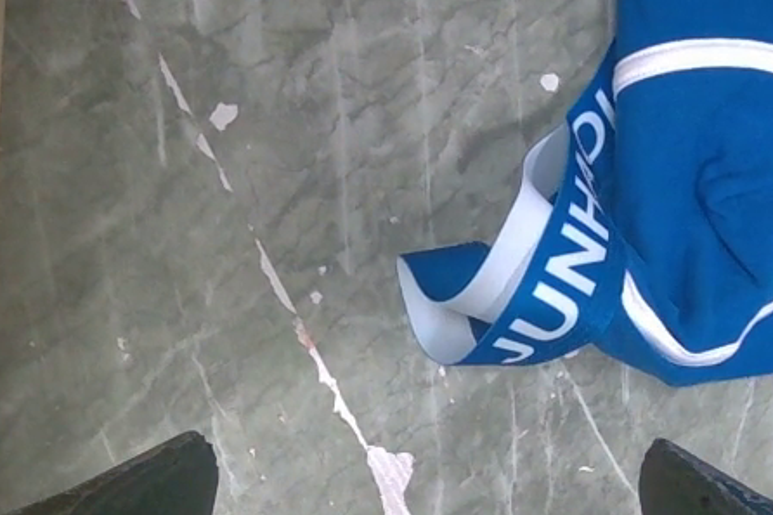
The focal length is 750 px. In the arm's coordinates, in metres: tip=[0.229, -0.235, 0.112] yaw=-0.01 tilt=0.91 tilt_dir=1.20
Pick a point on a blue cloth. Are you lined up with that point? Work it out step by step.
Blue cloth: at (692, 252)
Where the gripper would land, going straight down: (306, 398)
Gap right in the picture: about 0.127 m
Gap up in the picture: about 0.050 m
Picture right, in the arm's axes = (cos(yaw), sin(yaw)) = (cos(-0.01), sin(-0.01)) = (1.000, -0.010)
Picture up, in the arm's axes = (-sin(yaw), cos(yaw)) = (0.010, 1.000)
Move = gap right * picture right + gap up * picture up = 0.127 * (1.000, -0.010) + 0.050 * (0.010, 1.000) = (0.128, 0.049) m
Target = tip + move = (0.229, -0.235) + (0.128, 0.049) = (0.357, -0.186) m
Distance to move = sqrt(0.128^2 + 0.049^2) = 0.137 m
Lined up (within 0.02 m)? 0.137 >= 0.02, so no
